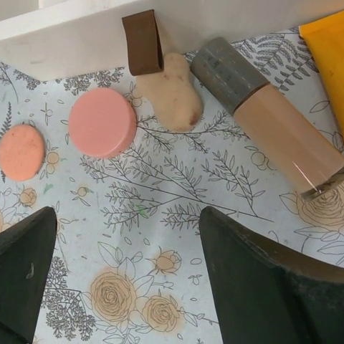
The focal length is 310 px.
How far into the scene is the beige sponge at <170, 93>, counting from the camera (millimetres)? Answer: 206 millimetres.
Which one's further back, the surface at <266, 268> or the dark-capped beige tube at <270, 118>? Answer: The dark-capped beige tube at <270, 118>.
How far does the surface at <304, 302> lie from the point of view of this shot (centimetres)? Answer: 6.5 centimetres.
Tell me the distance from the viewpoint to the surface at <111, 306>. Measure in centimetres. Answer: 24.1 centimetres.
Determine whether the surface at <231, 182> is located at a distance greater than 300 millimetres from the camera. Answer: No.
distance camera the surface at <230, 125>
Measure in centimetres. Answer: 22.8 centimetres.
